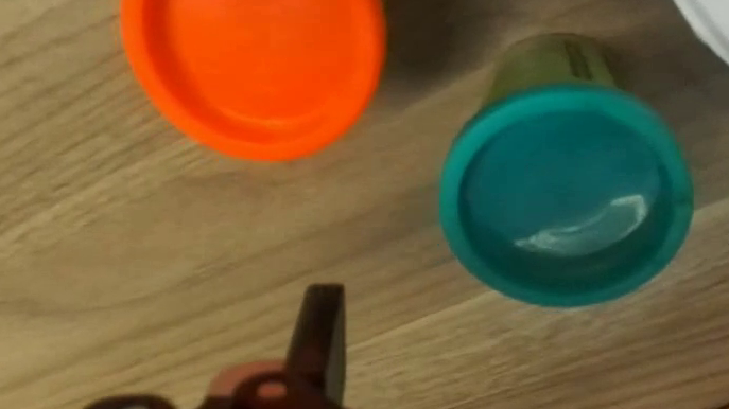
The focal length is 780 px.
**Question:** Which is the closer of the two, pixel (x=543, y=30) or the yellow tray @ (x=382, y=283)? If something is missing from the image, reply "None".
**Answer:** None

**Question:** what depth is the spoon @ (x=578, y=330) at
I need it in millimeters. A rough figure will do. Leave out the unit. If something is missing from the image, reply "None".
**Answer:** None

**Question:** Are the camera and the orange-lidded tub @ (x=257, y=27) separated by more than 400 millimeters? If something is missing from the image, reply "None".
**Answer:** No.

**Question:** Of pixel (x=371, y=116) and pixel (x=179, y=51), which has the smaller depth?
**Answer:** pixel (x=179, y=51)

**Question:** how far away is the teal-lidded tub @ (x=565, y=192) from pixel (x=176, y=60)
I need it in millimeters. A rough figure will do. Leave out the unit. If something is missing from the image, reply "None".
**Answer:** 83

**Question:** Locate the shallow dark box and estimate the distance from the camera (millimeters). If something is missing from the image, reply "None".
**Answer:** None

